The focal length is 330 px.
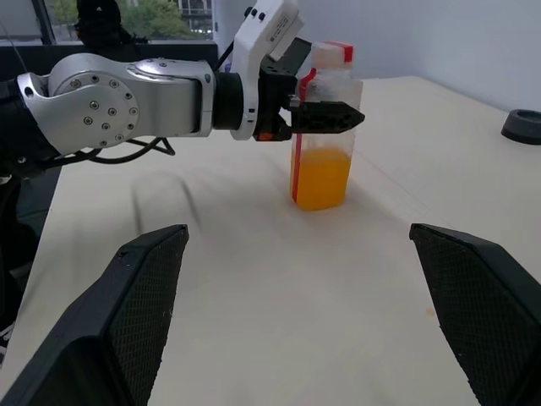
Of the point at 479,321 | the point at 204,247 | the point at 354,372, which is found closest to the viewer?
the point at 479,321

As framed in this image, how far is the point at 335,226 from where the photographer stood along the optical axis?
33.1 centimetres

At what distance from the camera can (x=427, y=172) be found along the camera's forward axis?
16.65 inches

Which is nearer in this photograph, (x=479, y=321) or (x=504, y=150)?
(x=479, y=321)

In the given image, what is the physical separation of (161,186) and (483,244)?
13.90 inches

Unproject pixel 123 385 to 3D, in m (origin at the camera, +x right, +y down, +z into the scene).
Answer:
(-0.027, 0.035, 0.062)

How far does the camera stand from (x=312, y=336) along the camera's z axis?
232 mm

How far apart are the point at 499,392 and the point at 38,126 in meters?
0.277

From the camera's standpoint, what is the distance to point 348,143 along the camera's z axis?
0.319 m

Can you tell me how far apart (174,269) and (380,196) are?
325 millimetres

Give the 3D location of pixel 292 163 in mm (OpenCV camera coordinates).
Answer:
(27, -39, 330)

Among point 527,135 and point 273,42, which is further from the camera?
point 527,135

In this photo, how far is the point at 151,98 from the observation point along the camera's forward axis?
0.249 m

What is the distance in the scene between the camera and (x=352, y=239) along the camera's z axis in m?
0.316

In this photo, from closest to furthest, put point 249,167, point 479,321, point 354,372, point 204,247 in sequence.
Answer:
1. point 479,321
2. point 354,372
3. point 204,247
4. point 249,167

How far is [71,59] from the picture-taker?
23.1 centimetres

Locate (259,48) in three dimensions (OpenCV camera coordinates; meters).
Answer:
(-0.005, -0.121, 0.259)

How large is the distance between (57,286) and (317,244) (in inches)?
8.84

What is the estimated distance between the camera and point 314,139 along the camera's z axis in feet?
0.987

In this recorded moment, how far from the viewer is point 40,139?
233 mm

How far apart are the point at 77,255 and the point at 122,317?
275 mm

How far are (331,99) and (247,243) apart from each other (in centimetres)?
14.7

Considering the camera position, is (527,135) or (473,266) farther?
(527,135)
